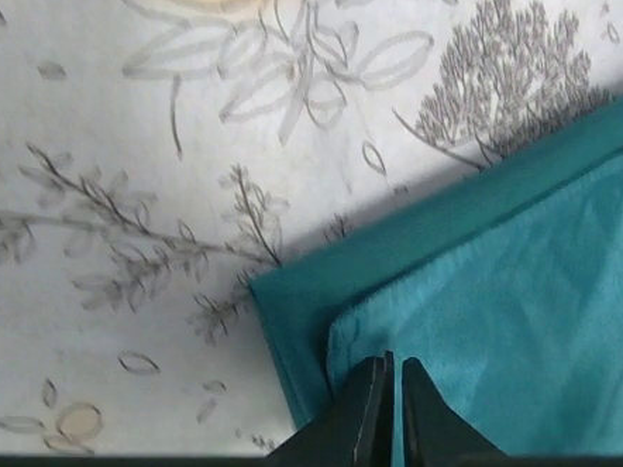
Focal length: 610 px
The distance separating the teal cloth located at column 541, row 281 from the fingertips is 6 cm.
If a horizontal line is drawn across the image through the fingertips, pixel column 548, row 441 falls below it.
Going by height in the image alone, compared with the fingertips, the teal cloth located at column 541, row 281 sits higher.
